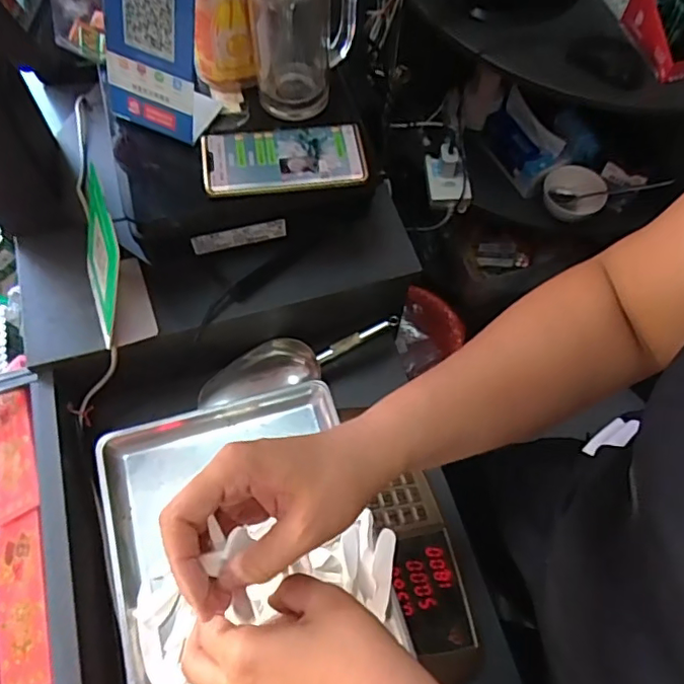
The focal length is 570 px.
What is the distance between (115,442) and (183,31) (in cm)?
40.7

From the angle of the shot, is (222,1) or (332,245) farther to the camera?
(332,245)

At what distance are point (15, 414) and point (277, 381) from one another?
0.316 m

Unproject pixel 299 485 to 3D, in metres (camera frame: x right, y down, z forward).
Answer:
(-0.023, 0.079, 0.307)

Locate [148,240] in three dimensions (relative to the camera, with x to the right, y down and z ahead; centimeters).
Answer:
(-20.2, -10.4, 59.8)

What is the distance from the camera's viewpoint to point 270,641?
11.43 inches

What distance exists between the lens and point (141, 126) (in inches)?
24.50

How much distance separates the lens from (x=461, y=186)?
1250 millimetres

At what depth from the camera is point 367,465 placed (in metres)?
0.324

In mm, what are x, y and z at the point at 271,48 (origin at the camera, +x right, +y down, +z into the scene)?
(-73, -299, 605)

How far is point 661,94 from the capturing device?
947 mm

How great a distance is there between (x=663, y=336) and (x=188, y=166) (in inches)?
18.51

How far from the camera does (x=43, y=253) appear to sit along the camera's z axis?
69.4cm

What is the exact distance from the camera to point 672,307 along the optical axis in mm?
341

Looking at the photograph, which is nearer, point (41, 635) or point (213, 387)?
point (41, 635)

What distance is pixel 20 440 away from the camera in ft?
2.106

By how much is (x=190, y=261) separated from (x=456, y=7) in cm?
79.9

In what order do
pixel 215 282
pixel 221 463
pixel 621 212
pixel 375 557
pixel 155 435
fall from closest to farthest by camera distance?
pixel 221 463 < pixel 375 557 < pixel 155 435 < pixel 215 282 < pixel 621 212

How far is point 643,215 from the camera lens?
1.208 m

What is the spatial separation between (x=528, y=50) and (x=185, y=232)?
777 millimetres

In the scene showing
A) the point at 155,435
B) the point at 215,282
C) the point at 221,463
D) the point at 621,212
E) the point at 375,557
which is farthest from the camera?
the point at 621,212

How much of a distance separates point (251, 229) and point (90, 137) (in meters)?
0.254

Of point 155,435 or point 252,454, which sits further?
point 155,435
